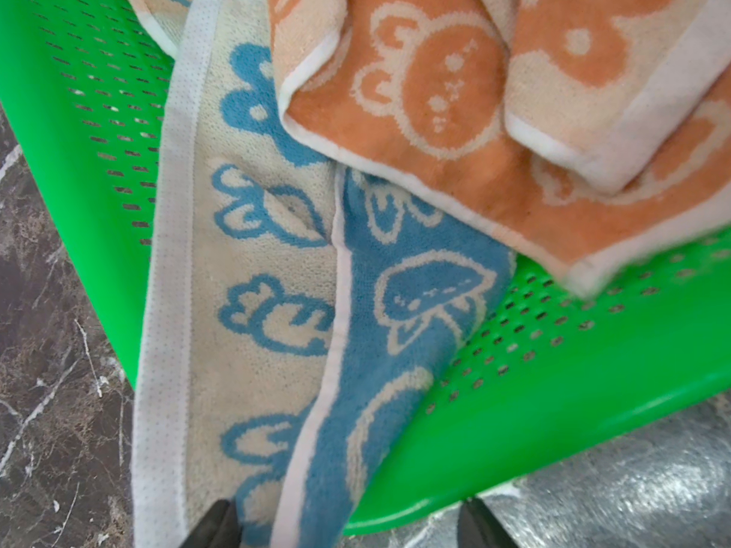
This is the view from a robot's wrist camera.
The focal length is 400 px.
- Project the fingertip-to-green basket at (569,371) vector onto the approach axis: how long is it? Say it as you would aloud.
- eighteen millimetres
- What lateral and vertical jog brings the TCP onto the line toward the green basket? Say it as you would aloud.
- right by fifty-six millimetres / up by twenty-seven millimetres
